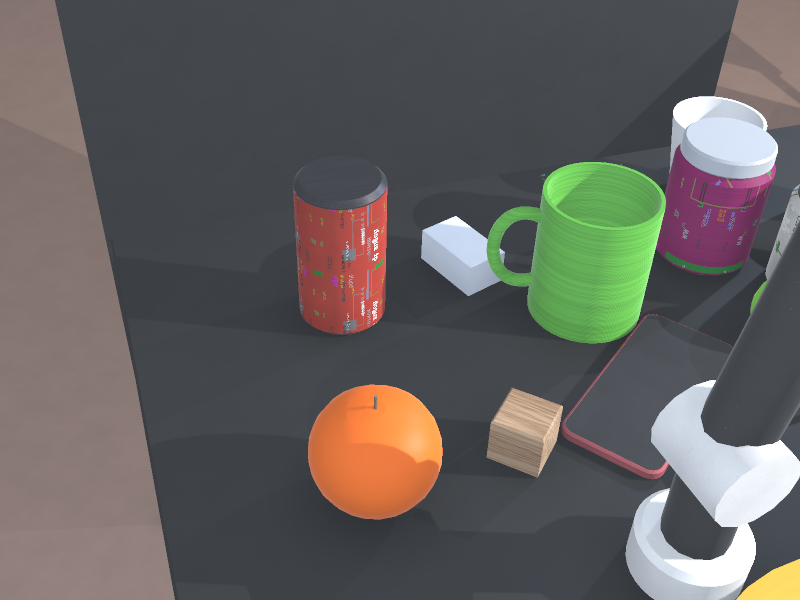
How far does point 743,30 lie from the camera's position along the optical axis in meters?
3.009

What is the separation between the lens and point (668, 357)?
2.320ft

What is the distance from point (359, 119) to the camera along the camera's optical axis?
117.9 centimetres

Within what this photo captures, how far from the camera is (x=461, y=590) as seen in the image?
0.562m

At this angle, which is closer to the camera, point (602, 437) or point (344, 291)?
point (602, 437)

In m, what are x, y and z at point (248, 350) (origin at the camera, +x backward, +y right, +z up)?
(-0.714, -0.112, -0.037)

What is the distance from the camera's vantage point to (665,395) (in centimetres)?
67.7

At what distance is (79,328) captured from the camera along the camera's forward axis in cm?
187.5

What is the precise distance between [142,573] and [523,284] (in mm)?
961

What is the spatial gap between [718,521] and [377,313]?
0.313 meters

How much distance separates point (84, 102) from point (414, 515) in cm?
67.1

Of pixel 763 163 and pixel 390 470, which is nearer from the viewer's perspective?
pixel 390 470

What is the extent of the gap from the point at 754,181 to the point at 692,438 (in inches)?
12.23

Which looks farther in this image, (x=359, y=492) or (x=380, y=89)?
(x=380, y=89)

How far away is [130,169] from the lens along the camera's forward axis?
112.1cm

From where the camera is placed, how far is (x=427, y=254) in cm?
79.4

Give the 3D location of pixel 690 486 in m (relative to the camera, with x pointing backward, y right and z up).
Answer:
(-0.505, 0.152, -0.098)
